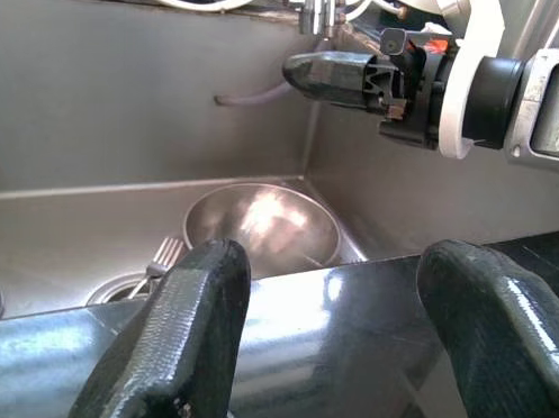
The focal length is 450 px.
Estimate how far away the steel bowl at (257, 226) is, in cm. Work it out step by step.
True size ≈ 16.8 cm
Endpoints: (201, 199), (331, 261)
Apparent size = √((331 − 201)² + (261 − 199)²) = 144 px
Distance from the camera = focal length × true size / apparent size = 450 × 16.8 / 144 = 52.5 cm
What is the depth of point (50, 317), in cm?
12.0
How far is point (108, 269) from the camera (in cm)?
45.4
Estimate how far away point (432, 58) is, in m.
0.238
